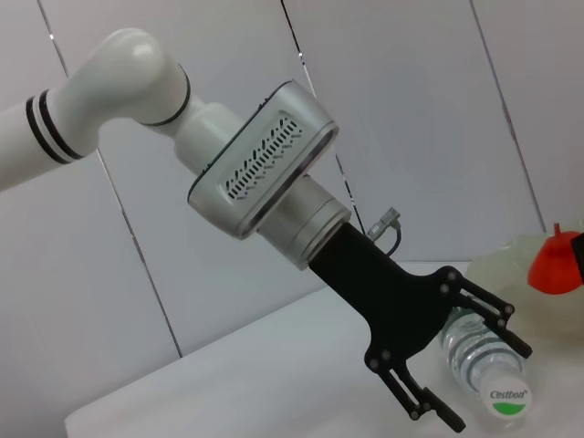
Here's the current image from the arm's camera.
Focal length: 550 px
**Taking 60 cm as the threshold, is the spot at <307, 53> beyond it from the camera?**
yes

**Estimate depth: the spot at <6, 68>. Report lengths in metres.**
About 0.819 m.

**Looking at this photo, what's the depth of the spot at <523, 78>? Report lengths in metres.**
Estimated at 0.658 m.

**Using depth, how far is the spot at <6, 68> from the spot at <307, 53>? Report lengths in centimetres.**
My estimate is 49.0 cm.

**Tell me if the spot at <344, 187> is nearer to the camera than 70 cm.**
no

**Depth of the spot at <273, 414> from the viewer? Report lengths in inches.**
Around 21.8 in.

